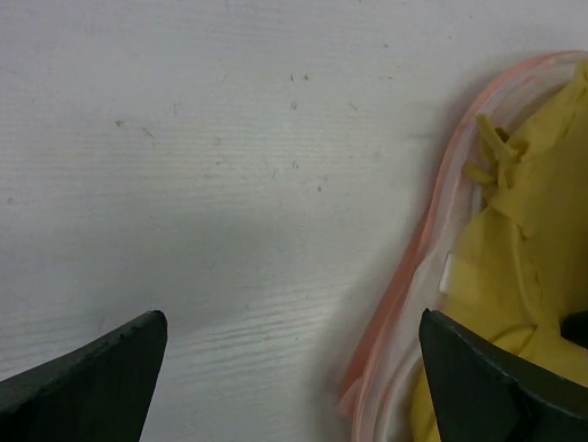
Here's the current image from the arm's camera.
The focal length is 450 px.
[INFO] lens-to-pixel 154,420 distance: 213 mm.
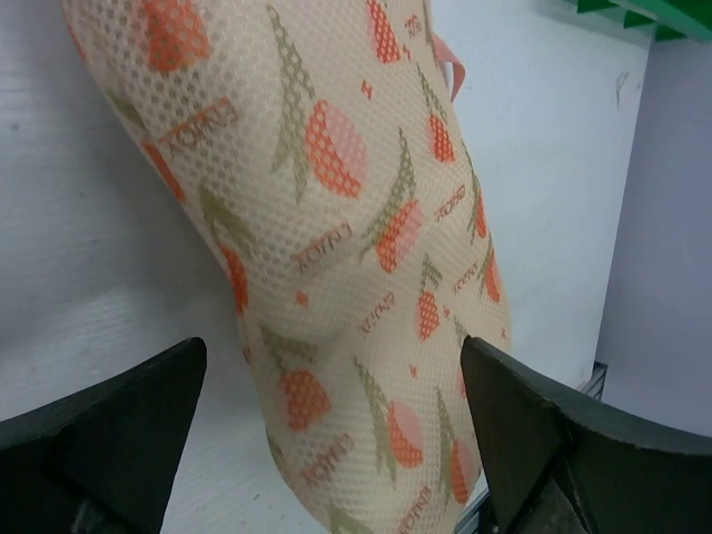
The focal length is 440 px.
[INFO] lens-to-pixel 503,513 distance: 109 mm.
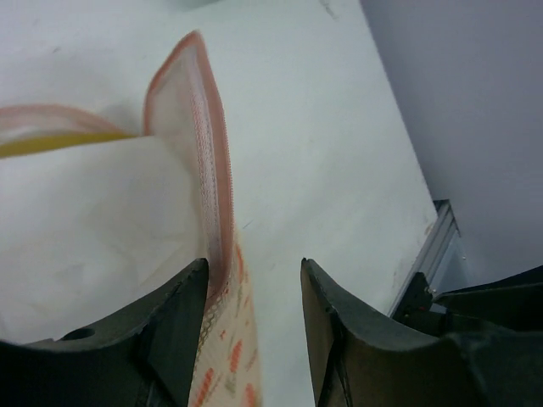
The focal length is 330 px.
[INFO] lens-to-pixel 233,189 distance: 334 mm.
